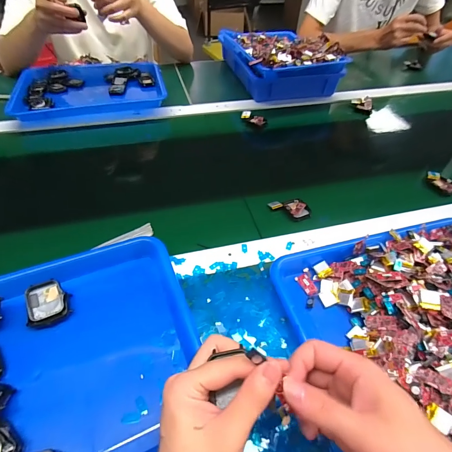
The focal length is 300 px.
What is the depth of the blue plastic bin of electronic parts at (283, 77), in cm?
80.0
